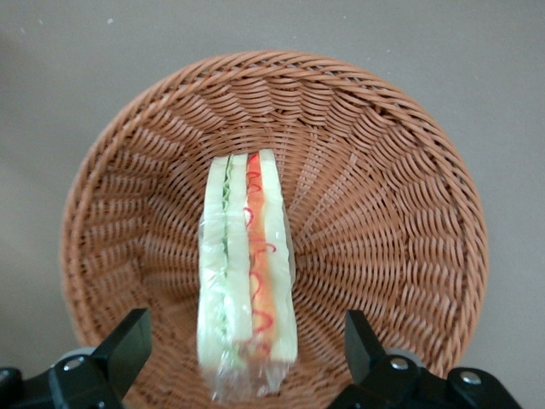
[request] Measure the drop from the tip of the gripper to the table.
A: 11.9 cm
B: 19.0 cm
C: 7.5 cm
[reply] A
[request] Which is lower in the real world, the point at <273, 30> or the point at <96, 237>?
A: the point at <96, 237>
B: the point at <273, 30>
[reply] B
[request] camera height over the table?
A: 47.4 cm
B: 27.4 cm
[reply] B
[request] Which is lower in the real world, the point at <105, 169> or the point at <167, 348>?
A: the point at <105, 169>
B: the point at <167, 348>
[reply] B
